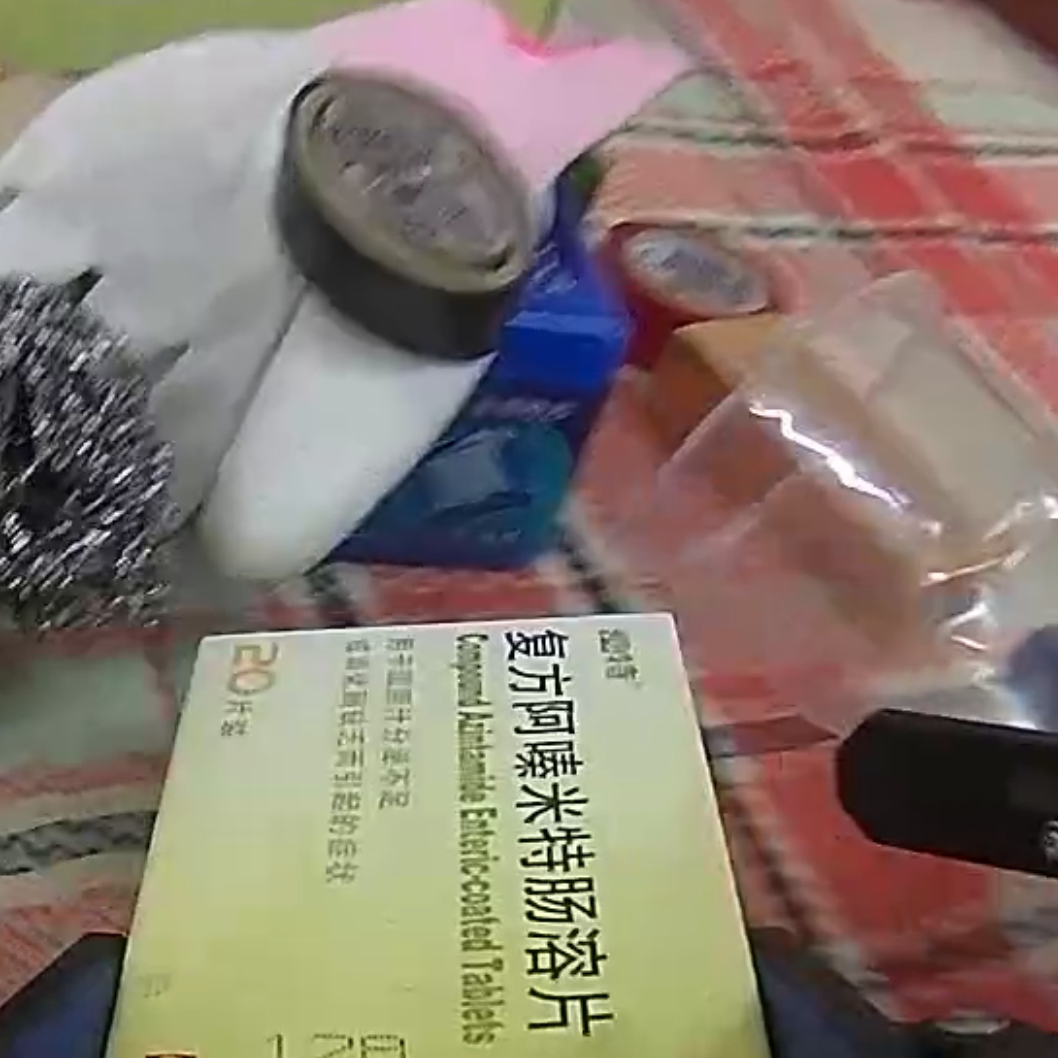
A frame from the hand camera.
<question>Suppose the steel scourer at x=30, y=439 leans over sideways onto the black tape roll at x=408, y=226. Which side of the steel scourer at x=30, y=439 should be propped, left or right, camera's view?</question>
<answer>Right.</answer>
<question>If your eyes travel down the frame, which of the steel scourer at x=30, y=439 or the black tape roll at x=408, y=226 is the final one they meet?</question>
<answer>The steel scourer.</answer>
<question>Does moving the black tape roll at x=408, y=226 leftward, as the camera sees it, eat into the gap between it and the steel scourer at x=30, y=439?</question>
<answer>Yes.</answer>
